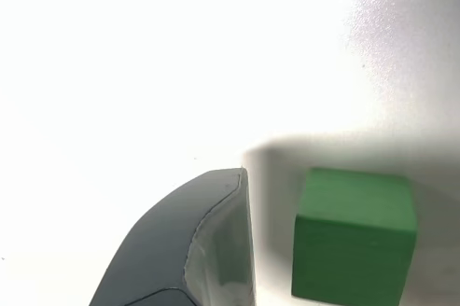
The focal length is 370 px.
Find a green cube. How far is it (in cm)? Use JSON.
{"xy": [354, 239], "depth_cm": 12.4}
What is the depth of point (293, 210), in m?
0.173
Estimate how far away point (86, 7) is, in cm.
14.9
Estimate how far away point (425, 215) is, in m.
0.155
